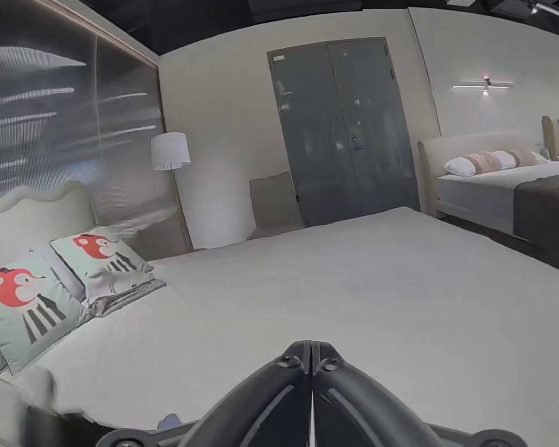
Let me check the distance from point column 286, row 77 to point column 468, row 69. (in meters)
About 2.370 meters

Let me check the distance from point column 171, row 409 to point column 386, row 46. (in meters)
About 3.581 meters

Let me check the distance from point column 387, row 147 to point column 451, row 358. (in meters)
About 2.878 meters

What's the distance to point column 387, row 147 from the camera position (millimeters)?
About 2777 millimeters

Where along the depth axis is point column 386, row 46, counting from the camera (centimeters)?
About 253.8 centimeters

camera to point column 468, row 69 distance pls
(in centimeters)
About 242.1 centimeters

